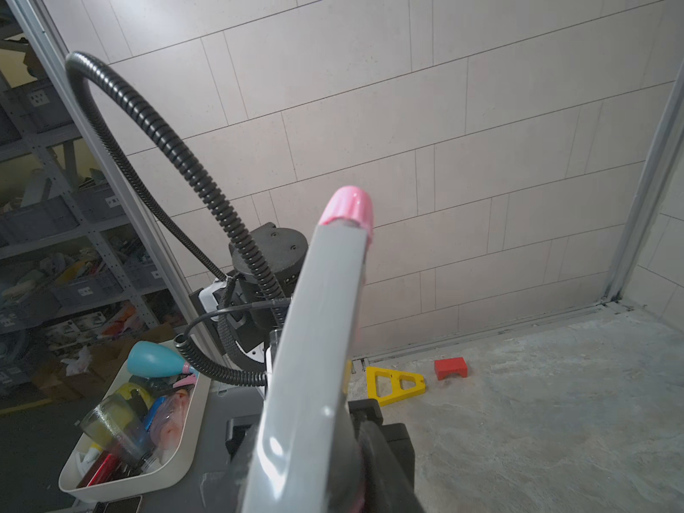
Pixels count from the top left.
Question: Is the distance from the camera to the point at <321, 106> smaller than the distance from the camera to the point at <85, 303>?
A. Yes B. No
Answer: A. Yes

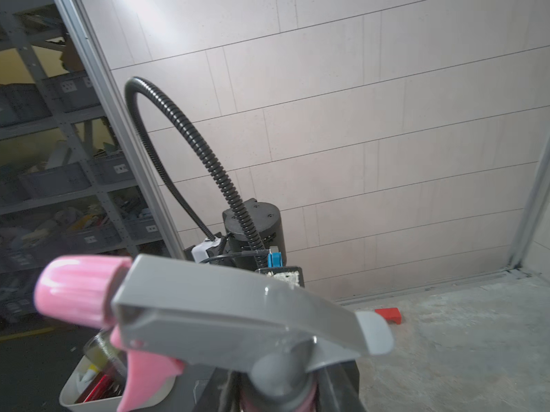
Question: Is the distance from the camera to the point at <147, 30> smaller than the distance from the camera to the point at <386, 308>?
A. No B. Yes
Answer: B. Yes

